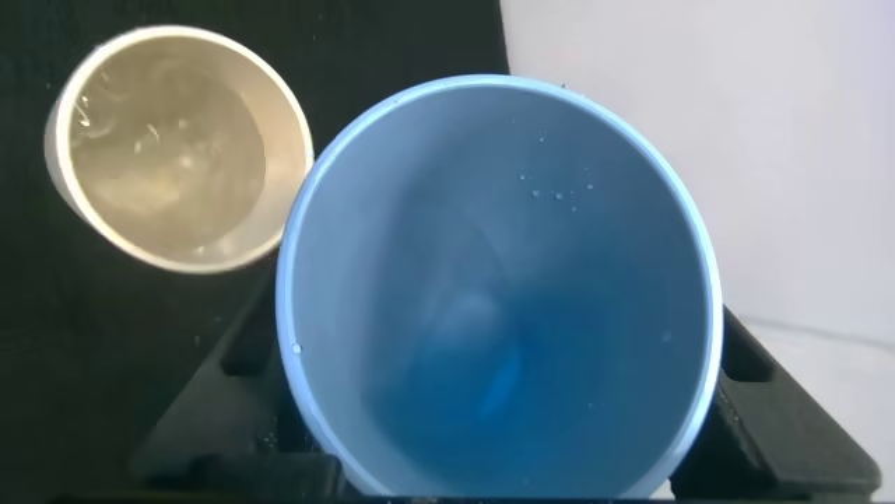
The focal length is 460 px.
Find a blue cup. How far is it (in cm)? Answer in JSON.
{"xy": [498, 291], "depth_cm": 12.7}
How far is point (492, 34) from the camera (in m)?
0.415
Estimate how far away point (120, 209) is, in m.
0.203
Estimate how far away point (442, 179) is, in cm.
10.3
